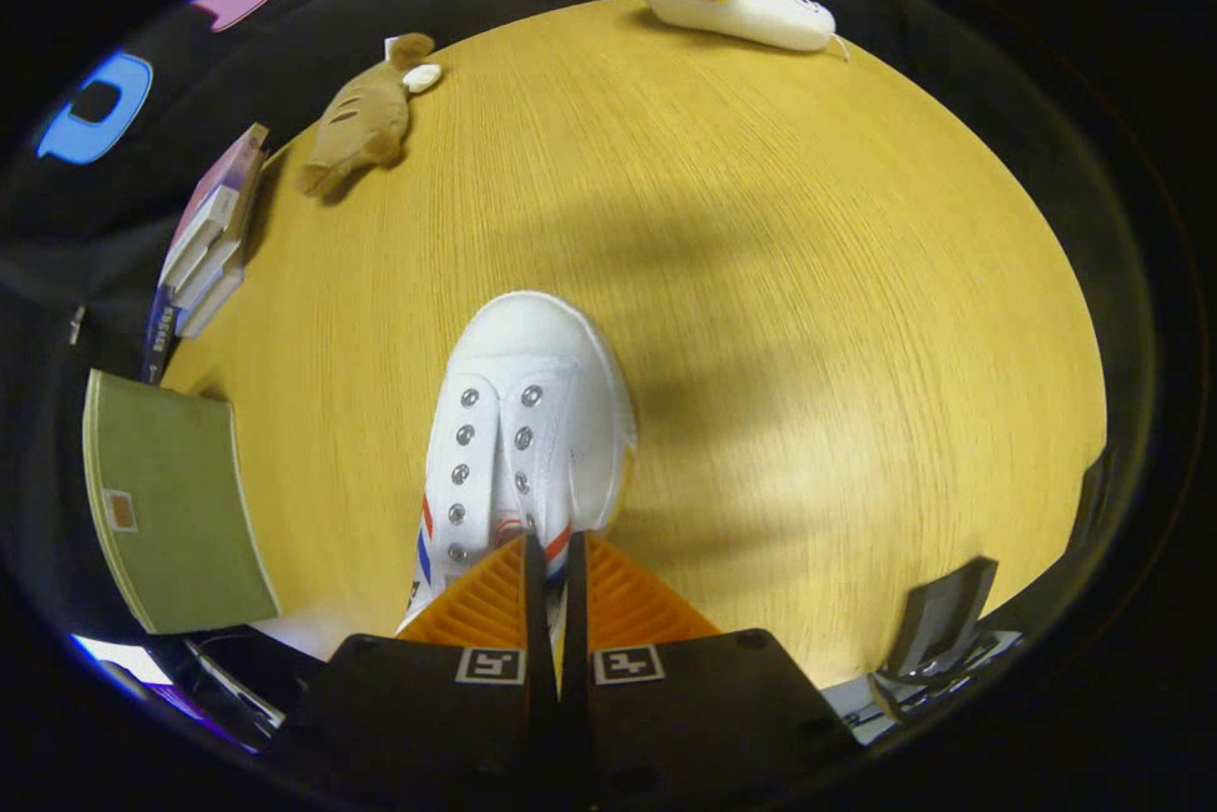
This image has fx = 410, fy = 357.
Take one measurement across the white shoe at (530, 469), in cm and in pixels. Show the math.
True span ≈ 8.0 cm
Edges: (428, 453), (621, 484)
Span in the image = √((621 − 428)² + (484 − 453)²) = 195 px
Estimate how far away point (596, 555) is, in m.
0.12
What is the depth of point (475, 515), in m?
0.14
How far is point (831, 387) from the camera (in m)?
0.16
